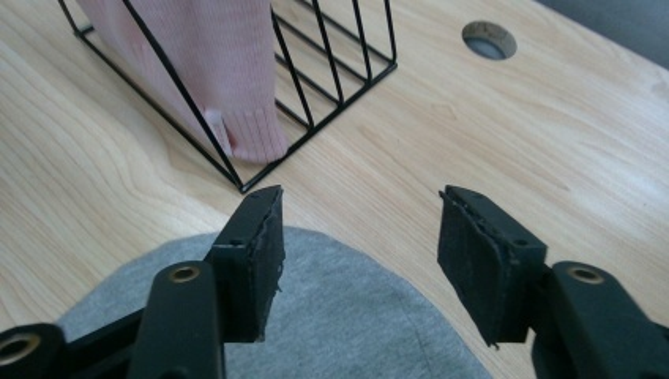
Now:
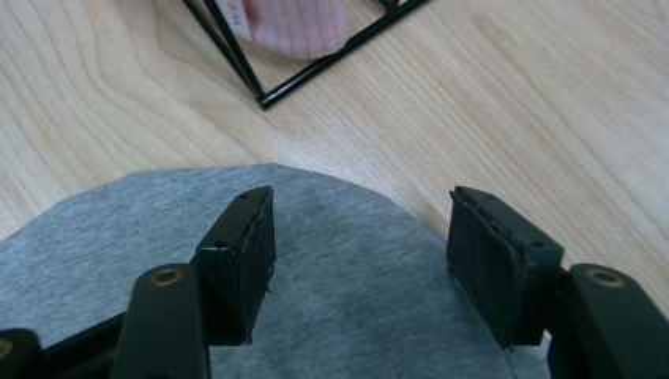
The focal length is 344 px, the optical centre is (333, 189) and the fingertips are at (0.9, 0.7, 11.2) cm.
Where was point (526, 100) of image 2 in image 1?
[393, 169]
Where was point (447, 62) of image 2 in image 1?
[346, 153]
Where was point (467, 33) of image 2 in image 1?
[355, 137]
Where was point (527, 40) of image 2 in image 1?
[388, 136]
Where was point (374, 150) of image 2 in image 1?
[313, 209]
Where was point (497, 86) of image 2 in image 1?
[376, 163]
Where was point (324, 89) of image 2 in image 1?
[277, 178]
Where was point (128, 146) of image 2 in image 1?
[158, 227]
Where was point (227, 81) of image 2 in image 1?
[217, 180]
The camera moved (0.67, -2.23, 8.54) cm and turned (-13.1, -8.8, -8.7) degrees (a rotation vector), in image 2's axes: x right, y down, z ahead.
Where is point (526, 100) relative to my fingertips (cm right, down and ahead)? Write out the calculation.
Match in image 1: (393, 169)
Lens distortion: small
Corrected for the turn = (393, 169) rotated by (13.1, 8.8, 8.7) degrees = (462, 100)
Disparity in x = 462 - 526 = -64 px
Pixels from centre = 462 - 333 = 129 px
Depth = (focal length * move right - pixels from centre * move ahead) / disparity = (344 * 0.67 - 129 * 8.54) / (-64) = (230.48 - 1101.66) / (-64) = -871.18 / (-64) = 13.6 cm
Right of the camera = (x - centre x) * depth / focal length = (526 - 333) * 13.6 / 344 = 7.6 cm
Down from the camera = (y - centre y) * depth / focal length = (100 - 189) * 13.6 / 344 = -3.5 cm
From the fingertips = (right, down, depth) - fingertips = (7.6, -3.5, 13.6) - (0.9, 0.7, 11.2) = (6.7, -4.2, 2.4) cm
Between the fingers? no
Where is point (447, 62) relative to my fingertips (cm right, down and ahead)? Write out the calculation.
Match in image 1: (346, 153)
Lens distortion: small
Corrected for the turn = (346, 153) rotated by (13.1, 8.8, 8.7) degrees = (414, 75)
Disparity in x = 414 - 447 = -33 px
Pixels from centre = 414 - 333 = 81 px
Depth = (focal length * move right - pixels from centre * move ahead) / disparity = (344 * 0.67 - 81 * 8.54) / (-33) = (230.48 - 691.74) / (-33) = -461.26 / (-33) = 14.0 cm
Right of the camera = (x - centre x) * depth / focal length = (447 - 333) * 14.0 / 344 = 4.6 cm
Down from the camera = (y - centre y) * depth / focal length = (62 - 189) * 14.0 / 344 = -5.2 cm
From the fingertips = (right, down, depth) - fingertips = (4.6, -5.2, 14.0) - (0.9, 0.7, 11.2) = (3.7, -5.9, 2.8) cm
Between the fingers? no
